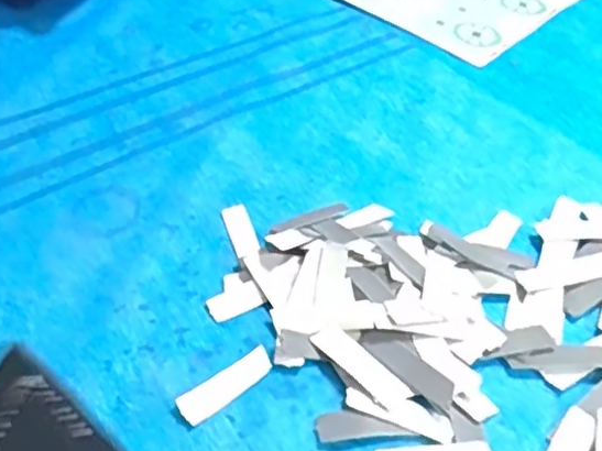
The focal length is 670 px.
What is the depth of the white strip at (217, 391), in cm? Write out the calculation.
Edge pixels: (180, 416), (269, 359)
Real size ≈ 4.6 cm
Apparent size = √((269 - 180)² + (416 - 359)²) = 106 px
Depth = focal length · real size / apparent size = 670 · 4.6 / 106 = 29.1 cm
